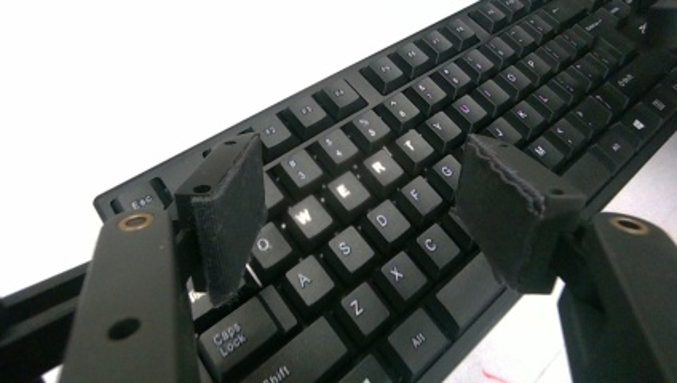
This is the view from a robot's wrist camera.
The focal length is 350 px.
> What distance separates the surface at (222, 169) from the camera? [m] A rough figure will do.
0.08 m.
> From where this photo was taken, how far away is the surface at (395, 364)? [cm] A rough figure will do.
12 cm.
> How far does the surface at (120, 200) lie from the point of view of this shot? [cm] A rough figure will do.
13 cm.
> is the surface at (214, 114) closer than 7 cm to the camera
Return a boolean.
False
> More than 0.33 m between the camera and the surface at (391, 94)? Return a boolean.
False
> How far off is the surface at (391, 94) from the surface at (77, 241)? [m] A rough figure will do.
0.15 m.
